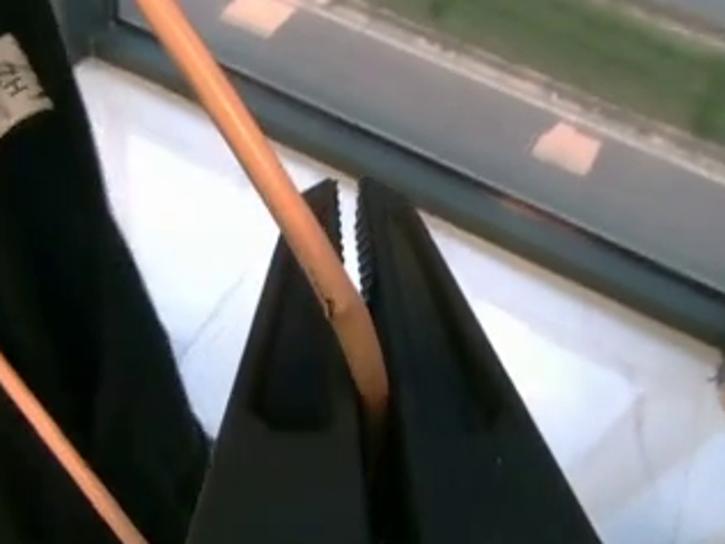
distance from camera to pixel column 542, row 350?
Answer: Approximately 1.47 m.
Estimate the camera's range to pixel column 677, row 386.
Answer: 1.49 m from the camera.
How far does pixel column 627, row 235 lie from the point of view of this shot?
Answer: 1.53 m from the camera.
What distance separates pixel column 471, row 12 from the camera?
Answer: Close to 1.31 m.
